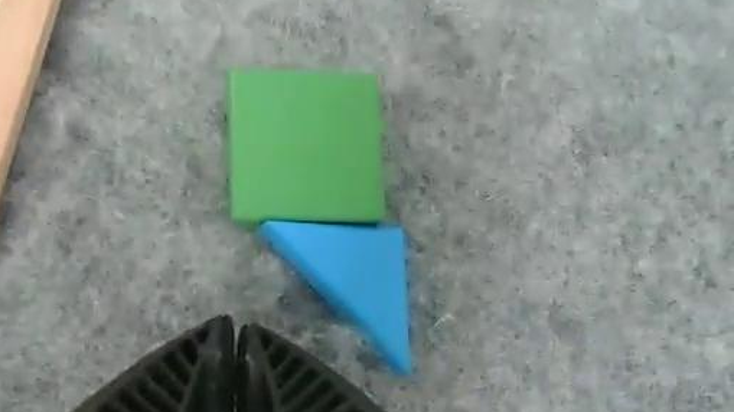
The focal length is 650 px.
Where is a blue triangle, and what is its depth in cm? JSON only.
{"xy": [352, 277], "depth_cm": 14.9}
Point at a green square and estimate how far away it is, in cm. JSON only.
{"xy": [307, 147], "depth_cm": 15.0}
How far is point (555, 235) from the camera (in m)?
0.179
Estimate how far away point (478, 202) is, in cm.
17.4
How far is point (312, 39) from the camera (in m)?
0.168
